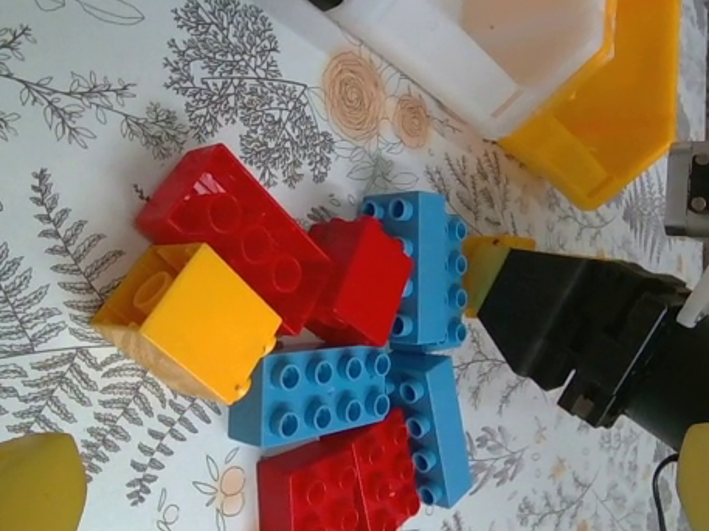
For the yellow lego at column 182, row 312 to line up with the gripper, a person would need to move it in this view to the right.
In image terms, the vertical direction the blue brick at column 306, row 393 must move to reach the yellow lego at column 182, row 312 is up.
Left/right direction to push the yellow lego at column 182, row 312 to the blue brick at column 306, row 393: right.
